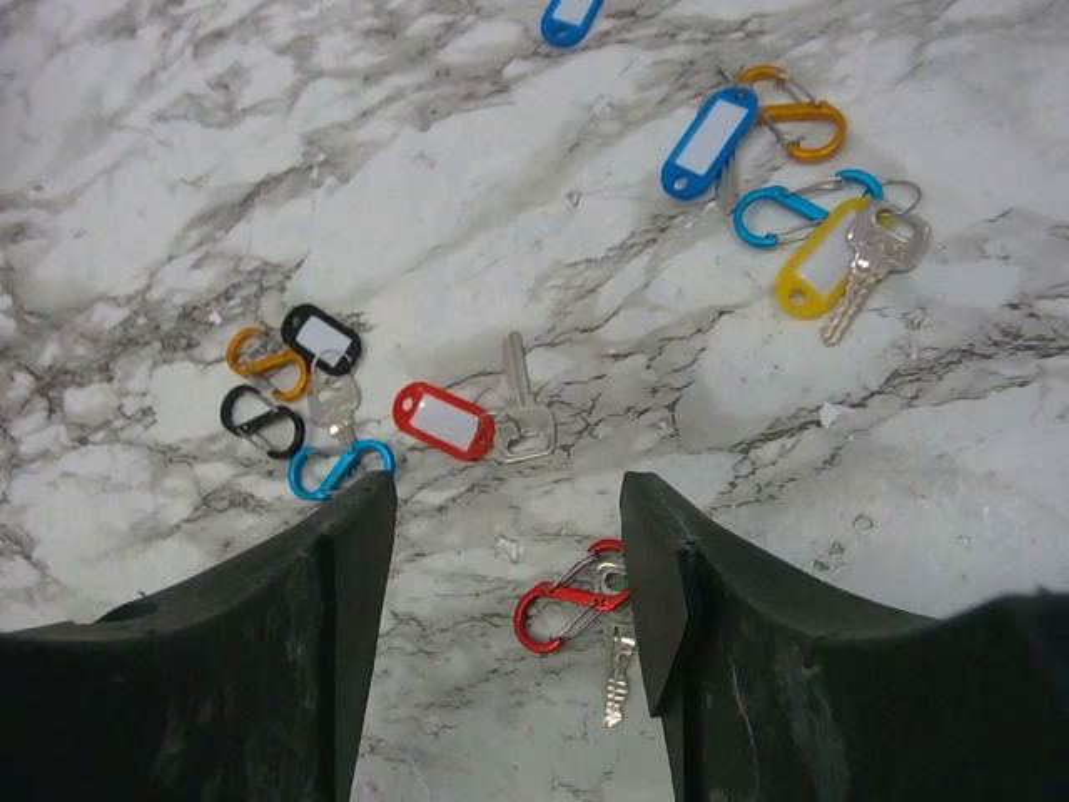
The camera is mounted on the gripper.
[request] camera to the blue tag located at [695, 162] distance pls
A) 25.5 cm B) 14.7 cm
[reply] A
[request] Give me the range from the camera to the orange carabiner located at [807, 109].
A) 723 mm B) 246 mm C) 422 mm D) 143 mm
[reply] B
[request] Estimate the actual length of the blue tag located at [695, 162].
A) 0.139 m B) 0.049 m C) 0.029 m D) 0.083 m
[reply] B
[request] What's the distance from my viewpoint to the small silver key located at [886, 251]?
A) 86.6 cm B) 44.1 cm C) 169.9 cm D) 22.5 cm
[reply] D
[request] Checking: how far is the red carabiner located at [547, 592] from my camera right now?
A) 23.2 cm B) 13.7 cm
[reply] A
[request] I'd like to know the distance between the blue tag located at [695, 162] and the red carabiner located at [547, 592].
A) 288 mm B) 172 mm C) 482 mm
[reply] B
